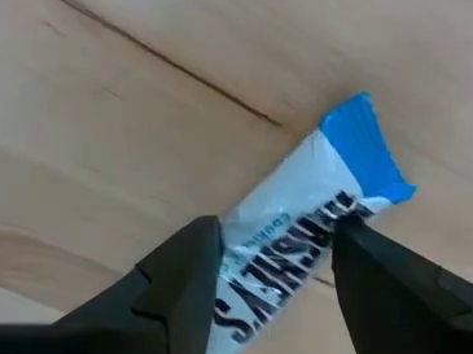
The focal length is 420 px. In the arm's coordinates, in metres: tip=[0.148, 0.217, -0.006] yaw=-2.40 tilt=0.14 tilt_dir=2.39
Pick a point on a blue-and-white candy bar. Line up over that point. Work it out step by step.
Blue-and-white candy bar: pixel (305, 227)
Going straight down, the gripper lands at: (285, 238)
Gap right in the picture ≈ 0.003 m
Gap up in the picture ≈ 0.009 m
Picture right, in the arm's axes = (cos(yaw), sin(yaw)) = (cos(-2.40), sin(-2.40)) = (-0.737, -0.675)
Picture up, in the arm's axes = (-sin(yaw), cos(yaw)) = (0.675, -0.737)
Move = gap right × picture right + gap up × picture up = 0.003 × (-0.737, -0.675) + 0.009 × (0.675, -0.737) = (0.004, -0.009) m
Target = tip + move = (0.148, 0.217) + (0.004, -0.009) = (0.152, 0.208) m
Length of the move = √(0.004² + (-0.009)²) = 0.010 m
Lined up before moving (within 0.02 m)? 0.010 < 0.02, so yes
